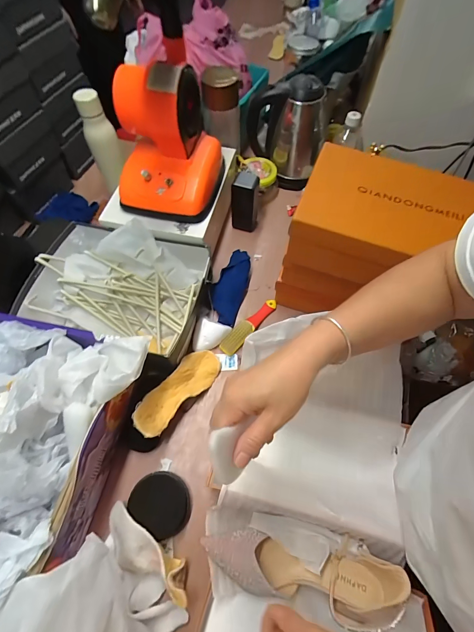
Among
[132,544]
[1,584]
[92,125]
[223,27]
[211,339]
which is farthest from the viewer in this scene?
[223,27]

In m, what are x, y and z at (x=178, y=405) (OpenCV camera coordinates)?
(-0.101, 0.157, 0.529)

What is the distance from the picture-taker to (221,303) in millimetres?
638

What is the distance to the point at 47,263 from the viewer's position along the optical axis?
0.613 m

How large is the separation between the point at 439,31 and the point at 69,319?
984 mm

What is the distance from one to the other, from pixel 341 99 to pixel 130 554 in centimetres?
114.0

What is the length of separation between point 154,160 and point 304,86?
375 mm

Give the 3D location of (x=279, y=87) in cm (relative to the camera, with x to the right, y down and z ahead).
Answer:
(9.6, -51.1, 69.9)

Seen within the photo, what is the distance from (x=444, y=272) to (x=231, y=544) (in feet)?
1.423

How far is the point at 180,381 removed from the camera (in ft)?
1.817

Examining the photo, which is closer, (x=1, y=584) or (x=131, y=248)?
(x=1, y=584)

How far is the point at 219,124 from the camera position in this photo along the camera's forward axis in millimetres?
744

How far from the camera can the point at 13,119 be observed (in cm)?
64.3

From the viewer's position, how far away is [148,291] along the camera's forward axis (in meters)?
0.654

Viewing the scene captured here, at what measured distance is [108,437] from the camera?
1.560 feet

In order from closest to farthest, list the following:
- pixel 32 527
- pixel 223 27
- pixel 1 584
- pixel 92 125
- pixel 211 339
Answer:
pixel 1 584 < pixel 32 527 < pixel 211 339 < pixel 92 125 < pixel 223 27

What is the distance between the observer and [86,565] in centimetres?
34.8

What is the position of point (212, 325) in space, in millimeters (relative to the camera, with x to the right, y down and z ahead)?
(-47, 20, 605)

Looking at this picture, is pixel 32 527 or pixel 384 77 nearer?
pixel 32 527

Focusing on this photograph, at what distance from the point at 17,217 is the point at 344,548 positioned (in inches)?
37.34

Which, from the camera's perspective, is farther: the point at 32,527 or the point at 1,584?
the point at 32,527

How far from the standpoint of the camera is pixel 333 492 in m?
0.454

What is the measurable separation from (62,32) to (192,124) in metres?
0.374
